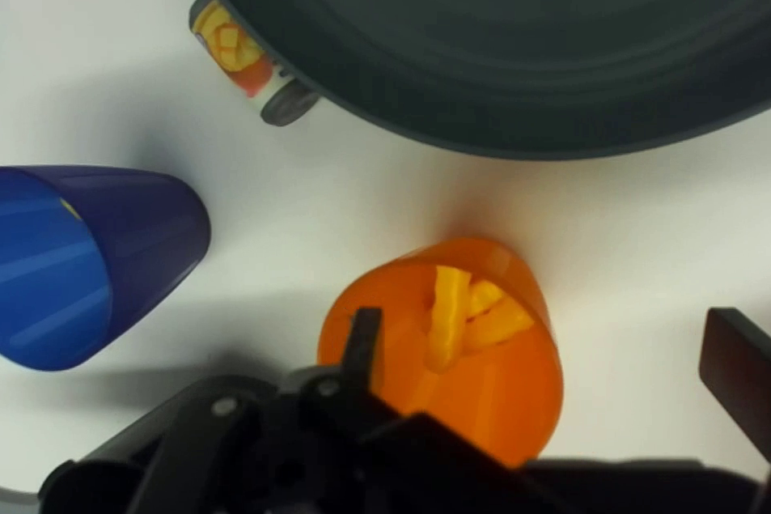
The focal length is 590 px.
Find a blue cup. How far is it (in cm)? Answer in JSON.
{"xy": [28, 276], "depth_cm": 25.3}
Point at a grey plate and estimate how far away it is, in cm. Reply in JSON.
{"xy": [554, 48], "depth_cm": 19.6}
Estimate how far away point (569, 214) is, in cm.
23.9
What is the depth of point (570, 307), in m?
0.25
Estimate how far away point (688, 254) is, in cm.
23.2
